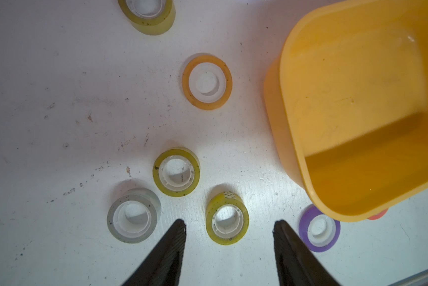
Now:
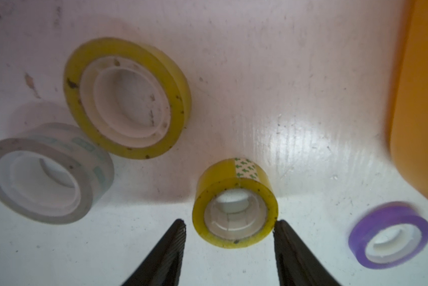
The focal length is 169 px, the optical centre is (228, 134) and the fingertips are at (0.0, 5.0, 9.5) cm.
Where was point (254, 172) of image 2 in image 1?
[233, 196]
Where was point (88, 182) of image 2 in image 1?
[156, 213]
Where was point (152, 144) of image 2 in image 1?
[186, 188]
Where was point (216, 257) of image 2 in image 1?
[221, 252]
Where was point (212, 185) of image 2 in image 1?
[214, 204]
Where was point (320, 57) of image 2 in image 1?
[252, 140]
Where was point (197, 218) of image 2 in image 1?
[208, 227]
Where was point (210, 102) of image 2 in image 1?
[209, 166]
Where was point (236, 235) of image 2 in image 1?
[230, 235]
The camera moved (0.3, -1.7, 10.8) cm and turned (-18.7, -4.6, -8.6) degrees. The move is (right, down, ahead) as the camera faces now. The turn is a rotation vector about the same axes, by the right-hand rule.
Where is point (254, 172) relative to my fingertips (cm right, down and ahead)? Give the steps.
In image 1: (233, 196)
Lens distortion: small, but non-square pixels can throw off triangulation
Depth ≈ 9.2 cm
Right of the camera ≈ 1.4 cm
Down from the camera ≈ 1.9 cm
Offset = (right, down, depth) − fingertips = (1.4, 1.9, 9.2) − (0.0, 5.0, 9.5) = (1.4, -3.1, -0.3) cm
Between the fingers? no
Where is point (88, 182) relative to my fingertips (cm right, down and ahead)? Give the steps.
In image 1: (156, 213)
Lens distortion: small
With the camera's turn undone = (156, 213) rotated by (18.7, 4.6, 8.6) degrees = (171, 143)
Parallax in x = 171 − 88 = 83 px
Pixels from centre = 171 − 228 = -57 px
Depth = (focal length × move right − pixels from centre × move ahead) / parallax = (169 × 0.3 − (-57) × 10.8) / 83 = (50.7 − (-615.6)) / 83 = 666.3 / 83 = 8.0 cm
Right of the camera = (x − centre x) × depth / focal length = (88 − 228) × 8.0 / 169 = -6.6 cm
Down from the camera = (y − centre y) × depth / focal length = (182 − 134) × 8.0 / 169 = 2.3 cm
Offset = (right, down, depth) − fingertips = (-6.6, 2.3, 8.0) − (0.0, 5.0, 9.5) = (-6.6, -2.7, -1.5) cm
Between the fingers? no
